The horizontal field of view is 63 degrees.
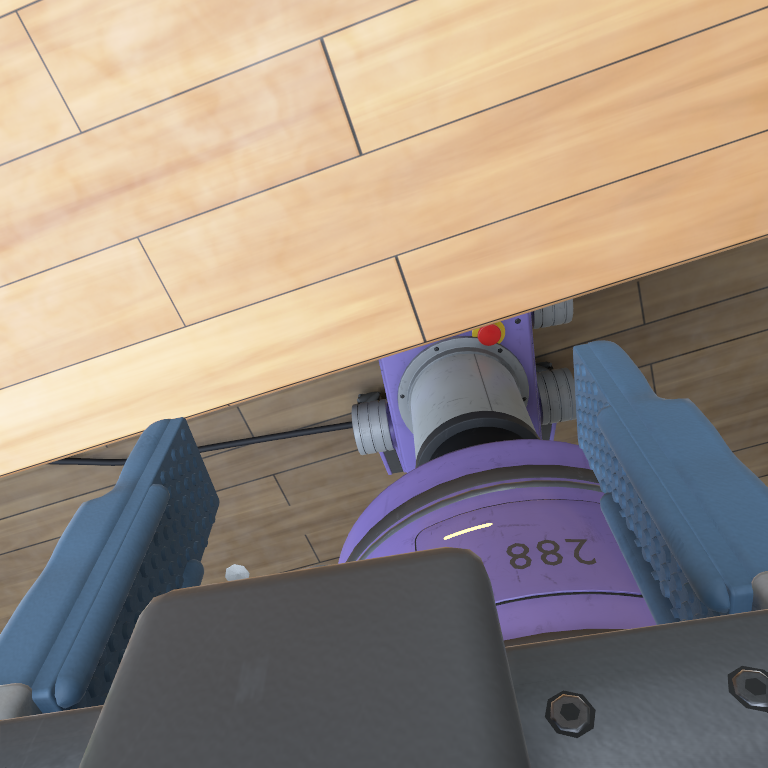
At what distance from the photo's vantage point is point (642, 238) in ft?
1.619

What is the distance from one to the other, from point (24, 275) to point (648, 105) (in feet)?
1.612

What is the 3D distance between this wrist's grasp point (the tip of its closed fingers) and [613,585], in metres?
0.297

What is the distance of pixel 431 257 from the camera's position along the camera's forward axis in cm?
49.9

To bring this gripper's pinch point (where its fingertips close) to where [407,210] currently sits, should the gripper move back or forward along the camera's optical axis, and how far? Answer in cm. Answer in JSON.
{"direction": "forward", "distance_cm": 32.3}

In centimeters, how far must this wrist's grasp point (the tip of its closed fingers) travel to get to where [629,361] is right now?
5.9

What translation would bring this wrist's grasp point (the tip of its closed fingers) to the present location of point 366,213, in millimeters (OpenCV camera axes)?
(-14, -142, 324)

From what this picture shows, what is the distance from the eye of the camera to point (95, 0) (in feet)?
1.357

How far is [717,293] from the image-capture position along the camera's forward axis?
51.26 inches

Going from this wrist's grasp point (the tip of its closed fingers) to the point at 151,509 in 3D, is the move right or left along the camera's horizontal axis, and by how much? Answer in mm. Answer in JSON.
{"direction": "left", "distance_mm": 46}

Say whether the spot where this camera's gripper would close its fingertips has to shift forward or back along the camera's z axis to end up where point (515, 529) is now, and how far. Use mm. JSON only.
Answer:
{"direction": "forward", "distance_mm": 282}

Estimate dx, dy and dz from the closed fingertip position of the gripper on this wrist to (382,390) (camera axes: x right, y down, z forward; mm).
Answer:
(-4, 3, 1244)

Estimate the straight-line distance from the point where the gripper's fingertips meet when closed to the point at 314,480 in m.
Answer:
1.389

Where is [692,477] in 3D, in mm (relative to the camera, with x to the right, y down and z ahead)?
(49, 15, 100)

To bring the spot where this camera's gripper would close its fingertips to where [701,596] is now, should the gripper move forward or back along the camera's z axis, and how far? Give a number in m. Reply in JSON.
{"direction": "back", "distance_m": 0.072}

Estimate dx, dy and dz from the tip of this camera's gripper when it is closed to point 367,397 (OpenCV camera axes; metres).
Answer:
(-0.036, 0.018, 1.198)

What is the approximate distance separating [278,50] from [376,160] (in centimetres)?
9.8

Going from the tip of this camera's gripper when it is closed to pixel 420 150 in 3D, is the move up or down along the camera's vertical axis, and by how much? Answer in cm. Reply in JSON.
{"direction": "up", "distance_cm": 18.2}

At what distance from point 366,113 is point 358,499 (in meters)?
1.200

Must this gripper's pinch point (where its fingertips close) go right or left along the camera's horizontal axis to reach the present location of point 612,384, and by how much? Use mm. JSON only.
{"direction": "right", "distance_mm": 47}
